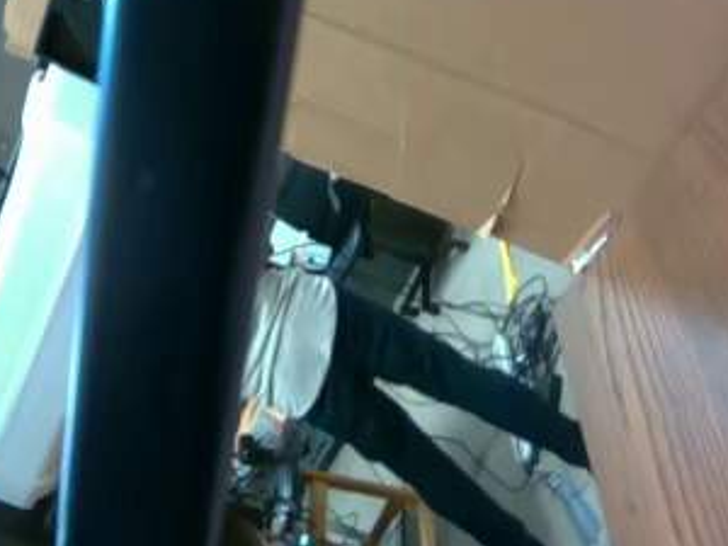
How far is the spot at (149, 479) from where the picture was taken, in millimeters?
67
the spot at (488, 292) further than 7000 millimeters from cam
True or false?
False
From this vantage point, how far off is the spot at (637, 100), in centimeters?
82.2
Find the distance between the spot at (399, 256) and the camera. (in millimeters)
3824
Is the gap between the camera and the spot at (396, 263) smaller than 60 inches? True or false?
False
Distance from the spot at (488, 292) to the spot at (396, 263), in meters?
0.547
